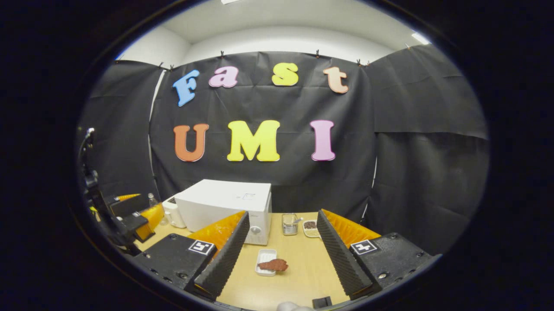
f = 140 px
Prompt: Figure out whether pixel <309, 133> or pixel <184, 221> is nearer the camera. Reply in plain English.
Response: Should be pixel <184, 221>.

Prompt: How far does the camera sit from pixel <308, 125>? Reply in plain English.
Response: Roughly 904mm.

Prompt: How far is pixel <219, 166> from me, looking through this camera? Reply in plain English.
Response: Pixel <219, 166> sits about 911mm away.

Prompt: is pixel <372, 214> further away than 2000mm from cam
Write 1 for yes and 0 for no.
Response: 0

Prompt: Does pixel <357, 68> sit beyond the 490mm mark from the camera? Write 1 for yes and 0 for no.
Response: 1

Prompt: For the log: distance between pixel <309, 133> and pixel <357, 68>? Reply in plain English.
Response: ~875mm

